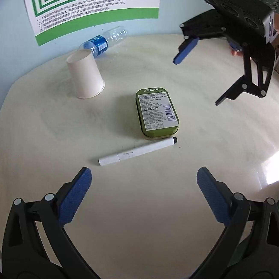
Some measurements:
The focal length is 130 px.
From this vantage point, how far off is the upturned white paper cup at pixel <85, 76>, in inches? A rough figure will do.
approx. 8 inches
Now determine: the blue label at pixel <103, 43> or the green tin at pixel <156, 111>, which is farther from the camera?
the blue label
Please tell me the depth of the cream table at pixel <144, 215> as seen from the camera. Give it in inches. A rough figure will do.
approx. 6 inches
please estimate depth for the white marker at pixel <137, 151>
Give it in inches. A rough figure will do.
approx. 8 inches
